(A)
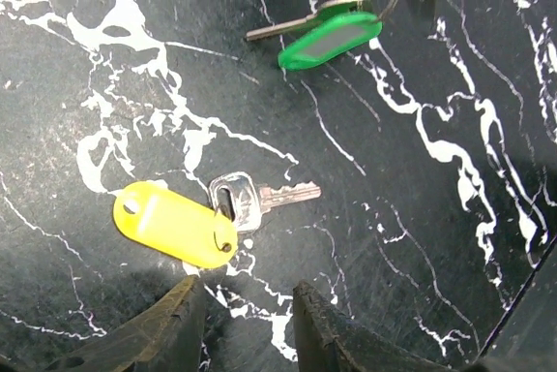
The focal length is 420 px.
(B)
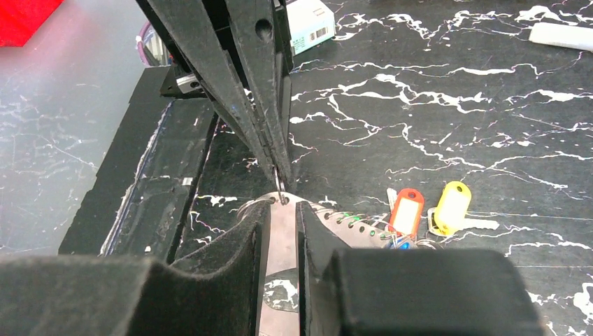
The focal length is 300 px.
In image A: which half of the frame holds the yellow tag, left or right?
left

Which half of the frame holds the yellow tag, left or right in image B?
right

